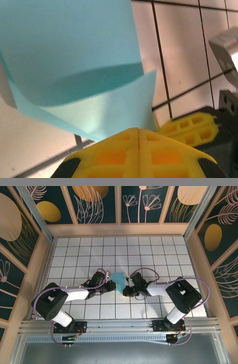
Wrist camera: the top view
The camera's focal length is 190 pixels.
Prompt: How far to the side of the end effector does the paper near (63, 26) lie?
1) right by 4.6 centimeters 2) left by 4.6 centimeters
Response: 2) left by 4.6 centimeters

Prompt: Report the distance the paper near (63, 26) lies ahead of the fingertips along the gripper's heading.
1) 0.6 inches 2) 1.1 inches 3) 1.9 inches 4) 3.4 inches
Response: 3) 1.9 inches

